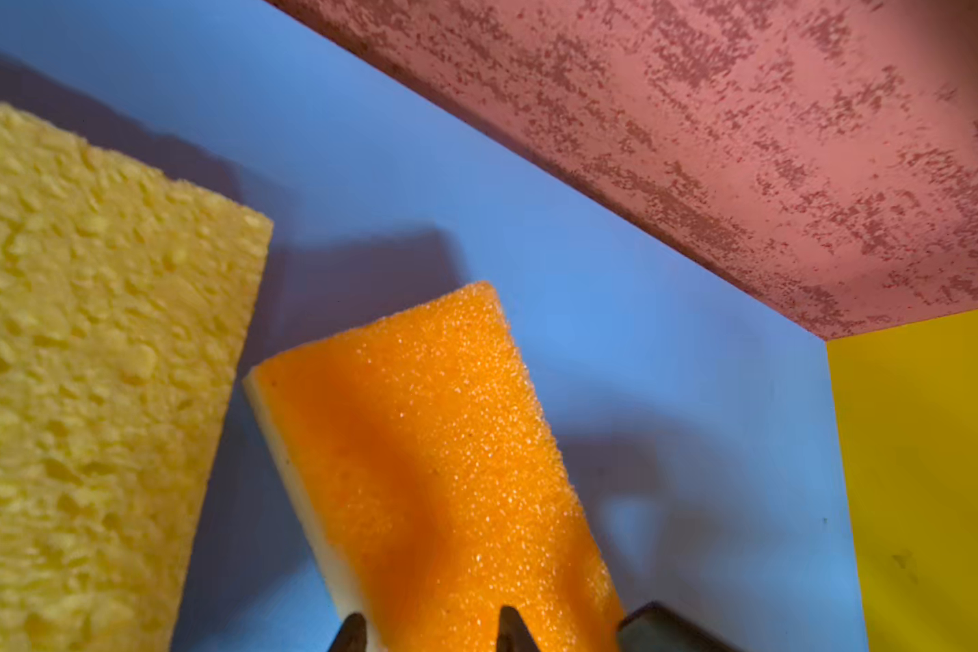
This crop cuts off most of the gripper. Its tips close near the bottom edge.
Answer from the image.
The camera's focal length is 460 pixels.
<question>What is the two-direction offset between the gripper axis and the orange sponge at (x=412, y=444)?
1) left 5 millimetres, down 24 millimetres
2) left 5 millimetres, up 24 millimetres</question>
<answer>2</answer>
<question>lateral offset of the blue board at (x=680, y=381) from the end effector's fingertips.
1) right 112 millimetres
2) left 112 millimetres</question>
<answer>1</answer>
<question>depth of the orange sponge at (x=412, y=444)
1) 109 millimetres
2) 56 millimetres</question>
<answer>1</answer>
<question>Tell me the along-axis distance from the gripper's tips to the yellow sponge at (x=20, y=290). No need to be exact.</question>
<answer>15 millimetres</answer>
